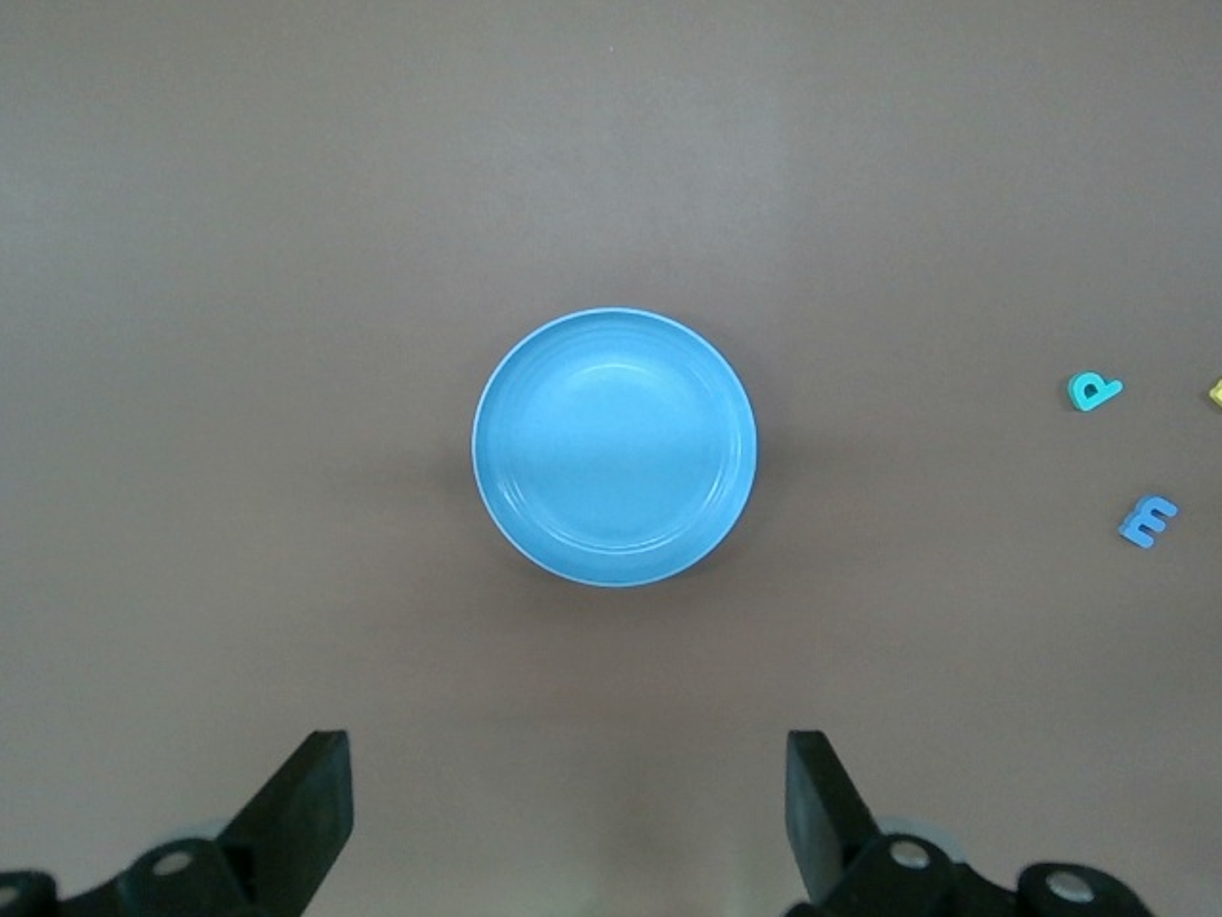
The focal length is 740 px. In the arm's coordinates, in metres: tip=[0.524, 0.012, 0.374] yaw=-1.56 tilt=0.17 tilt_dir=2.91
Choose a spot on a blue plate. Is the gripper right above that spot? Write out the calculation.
Blue plate: at (613, 440)
Where the gripper would land: (623, 421)
Error right in the picture: about -0.007 m
Error up in the picture: about -0.014 m
Picture right, in the arm's axes = (cos(yaw), sin(yaw)) = (cos(-1.56), sin(-1.56)) = (0.011, -1.000)
Picture up, in the arm's axes = (-sin(yaw), cos(yaw)) = (1.000, 0.011)
Move = error right * picture right + error up * picture up = -0.007 * (0.011, -1.000) + (-0.014) * (1.000, 0.011) = (-0.014, 0.007) m
New position = tip + move = (0.524, 0.012) + (-0.014, 0.007) = (0.510, 0.019) m
Length of the move = sqrt((-0.014)^2 + 0.007^2) = 0.016 m
Lined up (within 0.02 m)? 0.016 < 0.02, so yes
